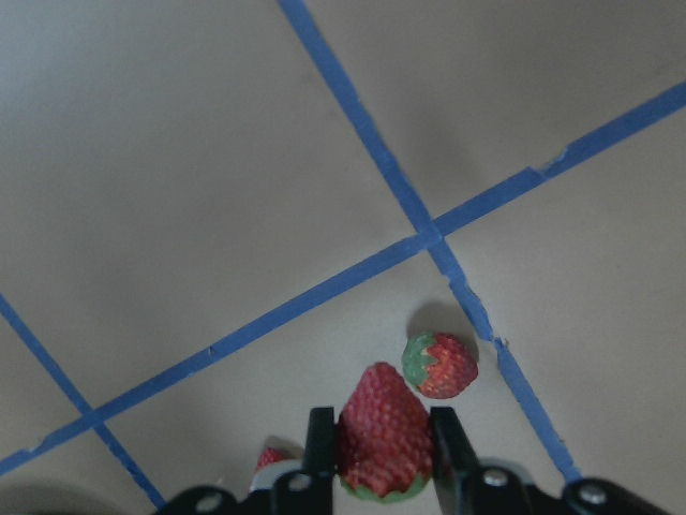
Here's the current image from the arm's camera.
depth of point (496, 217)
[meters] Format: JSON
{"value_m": 0.228}
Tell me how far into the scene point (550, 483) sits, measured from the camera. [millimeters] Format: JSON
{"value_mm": 267}
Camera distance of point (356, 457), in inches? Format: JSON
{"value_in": 5.3}
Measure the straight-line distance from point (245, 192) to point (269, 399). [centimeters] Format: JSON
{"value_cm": 11.7}
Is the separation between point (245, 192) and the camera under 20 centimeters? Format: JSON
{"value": false}
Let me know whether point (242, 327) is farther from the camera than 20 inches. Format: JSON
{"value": false}
